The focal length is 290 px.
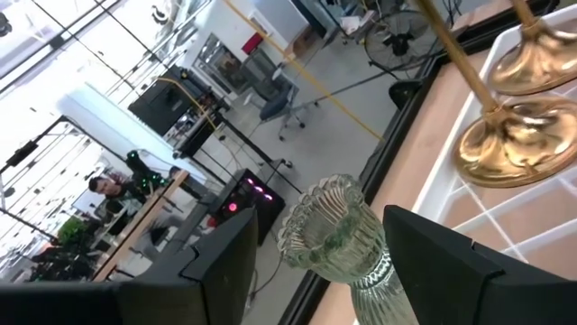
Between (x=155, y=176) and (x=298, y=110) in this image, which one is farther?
(x=298, y=110)

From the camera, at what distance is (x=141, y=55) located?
3.48 meters

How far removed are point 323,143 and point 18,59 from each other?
10.468 ft

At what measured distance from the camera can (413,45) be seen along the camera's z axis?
2.26m

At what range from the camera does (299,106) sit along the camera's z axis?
158.31 inches

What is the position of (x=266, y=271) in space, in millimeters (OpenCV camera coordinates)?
(-181, 778, 2149)

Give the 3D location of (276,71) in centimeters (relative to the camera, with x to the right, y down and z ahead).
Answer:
(-18.4, -117.7, 366.9)

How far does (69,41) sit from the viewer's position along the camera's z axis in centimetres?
309.4

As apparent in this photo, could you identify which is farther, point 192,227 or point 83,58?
point 83,58

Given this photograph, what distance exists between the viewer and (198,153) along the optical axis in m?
2.79

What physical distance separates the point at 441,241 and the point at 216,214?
239.2 centimetres

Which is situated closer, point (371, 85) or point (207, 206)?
point (207, 206)

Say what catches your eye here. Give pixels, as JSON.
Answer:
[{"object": "ribbed green glass holder", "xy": [335, 236]}]

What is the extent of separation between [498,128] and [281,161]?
2.84 meters

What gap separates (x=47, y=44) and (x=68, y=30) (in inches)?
10.17

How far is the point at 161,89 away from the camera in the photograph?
2467 mm

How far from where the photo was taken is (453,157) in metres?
0.19

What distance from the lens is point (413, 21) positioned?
2.16m
